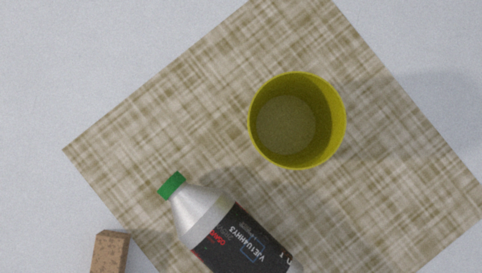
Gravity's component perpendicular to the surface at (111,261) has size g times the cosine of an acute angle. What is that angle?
about 0 deg
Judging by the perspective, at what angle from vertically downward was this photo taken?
about 1 deg
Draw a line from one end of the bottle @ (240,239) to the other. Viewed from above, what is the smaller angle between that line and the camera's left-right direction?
about 44 deg
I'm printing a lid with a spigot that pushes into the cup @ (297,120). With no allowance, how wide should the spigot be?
about 84 mm
